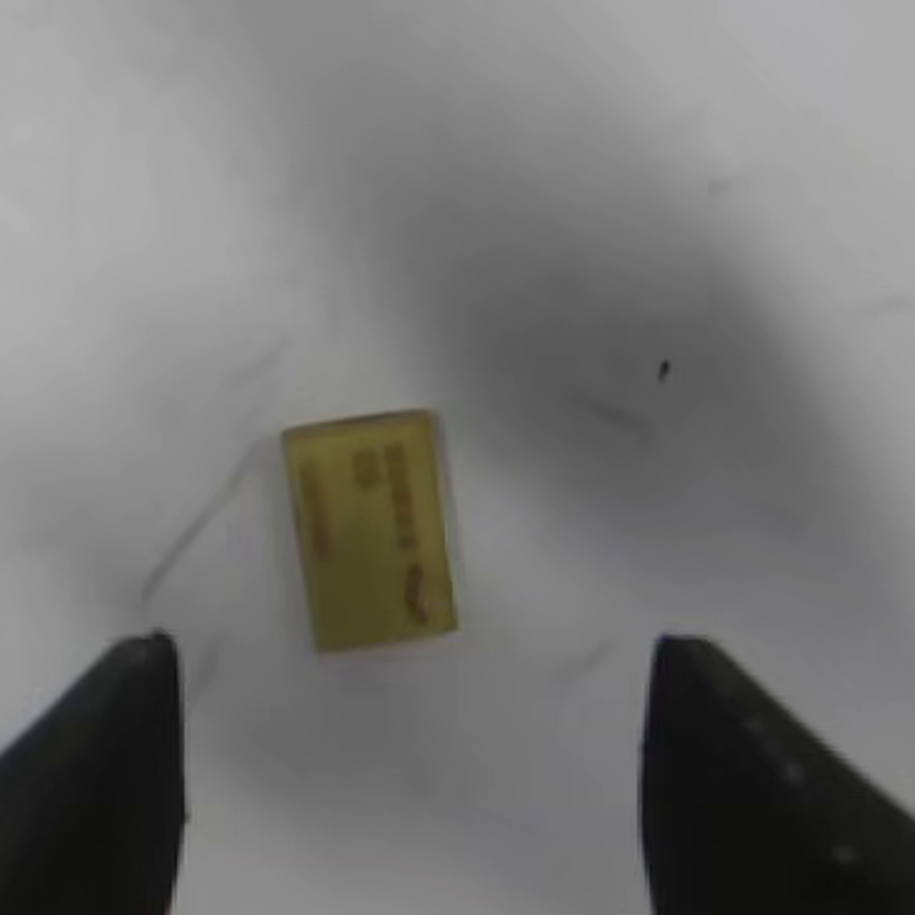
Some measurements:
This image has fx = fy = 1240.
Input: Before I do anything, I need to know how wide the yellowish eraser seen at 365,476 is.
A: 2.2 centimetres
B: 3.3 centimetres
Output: A
